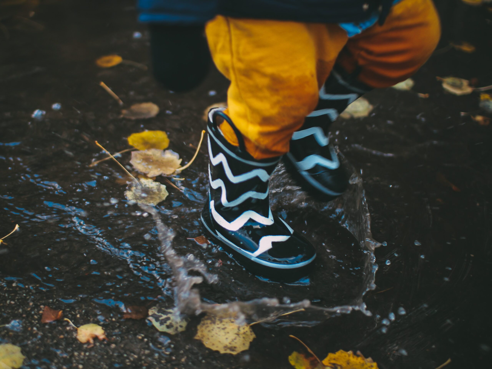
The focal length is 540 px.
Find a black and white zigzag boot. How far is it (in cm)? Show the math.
Location: (247, 206)
Endpoints: (209, 112), (280, 270)
Size in the image = sqrt((280 - 209)^2 + (270 - 112)^2) = 173 px
Physical size ≈ 21.7 cm
Distance from the camera = focal length * physical size / size in the image = 540 * 21.7 / 173 = 67.7 cm
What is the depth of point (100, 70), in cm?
102.6
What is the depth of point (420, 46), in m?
0.616
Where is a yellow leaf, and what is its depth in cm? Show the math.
Location: (224, 334)
Endpoints: (198, 328), (252, 340)
Size in the image = sqrt((252 - 198)^2 + (340 - 328)^2) = 55 px
Physical size ≈ 6.4 cm
Distance from the camera = focal length * physical size / size in the image = 540 * 6.4 / 55 = 62.8 cm
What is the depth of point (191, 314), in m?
0.636
